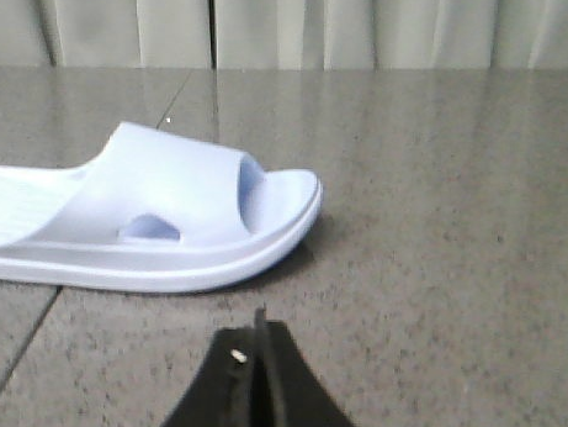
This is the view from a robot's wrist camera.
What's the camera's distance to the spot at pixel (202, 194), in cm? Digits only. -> 30.7
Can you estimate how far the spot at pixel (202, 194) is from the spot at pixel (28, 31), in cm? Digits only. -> 52.4
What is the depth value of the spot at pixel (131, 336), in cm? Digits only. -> 27.1
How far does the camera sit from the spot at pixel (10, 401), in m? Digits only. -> 0.232
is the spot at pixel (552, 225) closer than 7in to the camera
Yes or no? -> no
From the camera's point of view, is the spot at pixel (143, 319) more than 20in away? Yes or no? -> no
